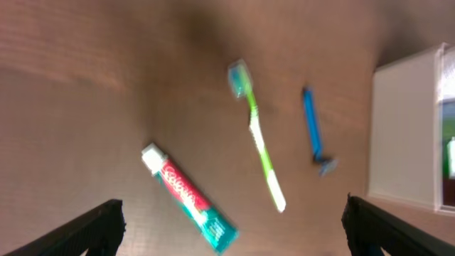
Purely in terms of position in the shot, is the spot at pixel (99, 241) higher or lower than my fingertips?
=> lower
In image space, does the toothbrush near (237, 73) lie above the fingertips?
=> yes
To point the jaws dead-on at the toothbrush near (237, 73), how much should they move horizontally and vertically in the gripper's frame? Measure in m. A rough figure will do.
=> right by 0.01 m, up by 0.01 m
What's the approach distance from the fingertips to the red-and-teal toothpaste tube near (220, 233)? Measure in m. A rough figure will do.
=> 0.11 m
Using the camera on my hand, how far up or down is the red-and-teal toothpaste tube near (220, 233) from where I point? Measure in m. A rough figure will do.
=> down by 0.15 m
